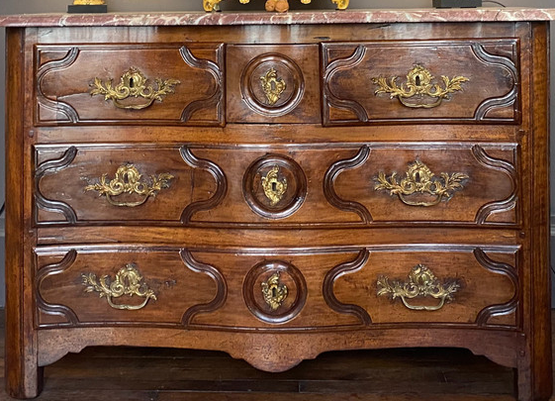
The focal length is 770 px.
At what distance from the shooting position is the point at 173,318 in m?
1.89

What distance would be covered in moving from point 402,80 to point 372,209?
0.31 meters

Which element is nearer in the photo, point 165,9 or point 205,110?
point 205,110

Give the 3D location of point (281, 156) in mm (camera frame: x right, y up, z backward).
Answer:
(9, 103, -1805)

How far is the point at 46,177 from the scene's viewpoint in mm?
1862

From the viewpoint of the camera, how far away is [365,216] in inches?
72.0

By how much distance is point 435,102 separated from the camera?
1797 mm

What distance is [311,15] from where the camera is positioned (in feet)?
5.71

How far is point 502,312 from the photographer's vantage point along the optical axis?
1858mm

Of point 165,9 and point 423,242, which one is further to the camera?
point 165,9

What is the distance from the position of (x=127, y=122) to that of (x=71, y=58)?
0.65 ft

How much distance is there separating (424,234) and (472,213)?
122mm

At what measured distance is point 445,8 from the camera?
200cm

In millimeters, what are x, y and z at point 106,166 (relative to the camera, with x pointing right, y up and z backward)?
(-413, 81, -1851)

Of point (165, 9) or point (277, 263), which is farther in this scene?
point (165, 9)

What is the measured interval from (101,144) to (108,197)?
0.43ft

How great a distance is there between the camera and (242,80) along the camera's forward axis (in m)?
1.79

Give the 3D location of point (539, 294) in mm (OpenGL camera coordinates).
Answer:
(631, -226, -1842)

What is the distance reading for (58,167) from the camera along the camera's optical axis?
1860 mm

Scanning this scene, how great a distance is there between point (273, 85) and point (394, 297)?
585mm

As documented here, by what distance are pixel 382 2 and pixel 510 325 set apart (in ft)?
3.82
